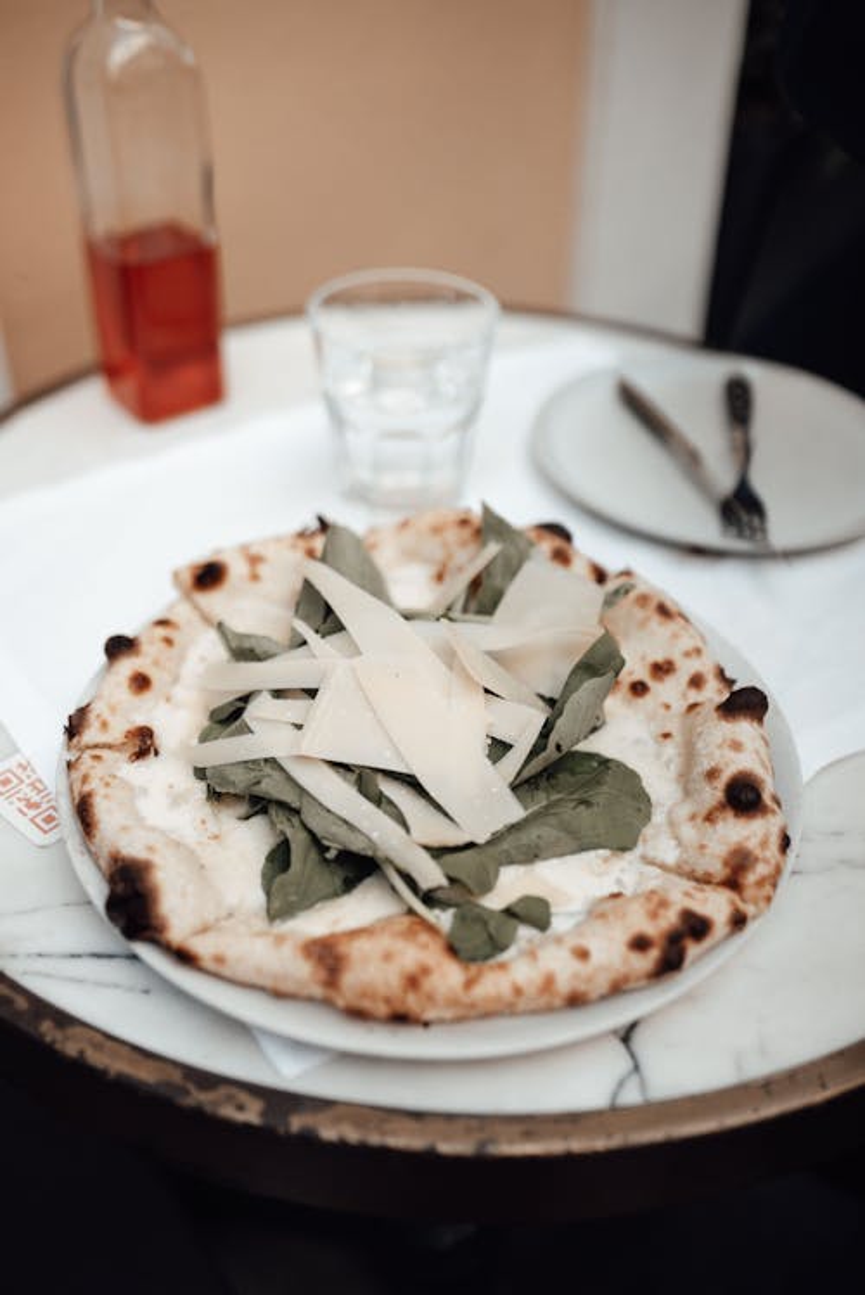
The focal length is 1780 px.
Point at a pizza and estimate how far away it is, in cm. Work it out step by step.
Position in the image: (424, 773)
Edges: (71, 747), (777, 799)
Apparent size = √((777 − 71)² + (799 − 747)²) = 708 px
True size ≈ 27.4 cm
Depth = focal length × true size / apparent size = 1780 × 27.4 / 708 = 68.9 cm
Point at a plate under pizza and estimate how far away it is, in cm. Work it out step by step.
Position in the image: (531, 761)
Edges: (75, 756), (796, 839)
Apparent size = √((796 − 75)² + (839 − 756)²) = 726 px
True size ≈ 26.9 cm
Depth = focal length × true size / apparent size = 1780 × 26.9 / 726 = 66.0 cm
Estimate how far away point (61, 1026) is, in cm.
64.4
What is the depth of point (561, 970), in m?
0.616
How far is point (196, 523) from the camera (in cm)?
95.2
